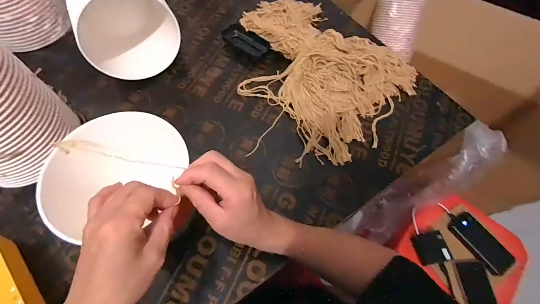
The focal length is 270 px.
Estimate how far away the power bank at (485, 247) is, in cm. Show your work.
Edges: (449, 213), (507, 271)
Physical span: about 21.5 cm
Span in pixels = sqrt((507 - 449)^2 + (271 - 213)^2) = 82 px
Distance from the camera = focal length * physical span / span in pixels = 270 * 21.5 / 82 = 70.8 cm
